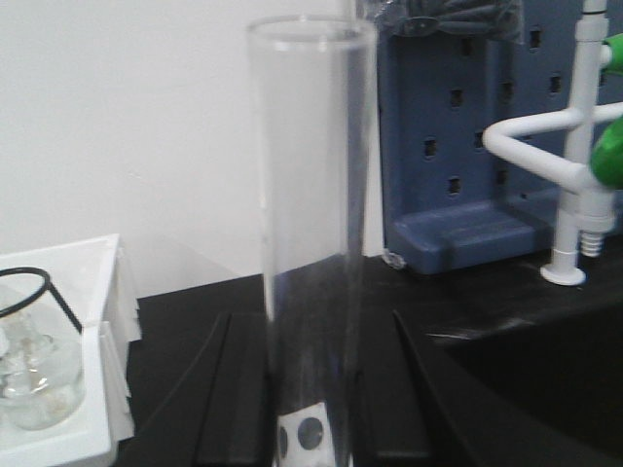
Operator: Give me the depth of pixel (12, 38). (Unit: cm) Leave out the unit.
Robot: 48.0
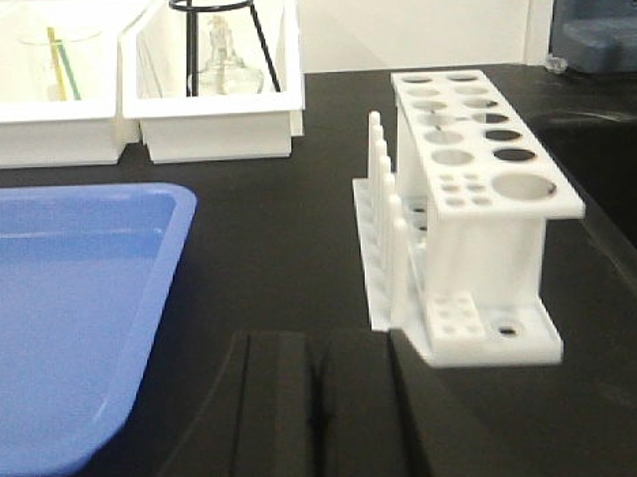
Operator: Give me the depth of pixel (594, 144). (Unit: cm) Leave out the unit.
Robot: 68.8
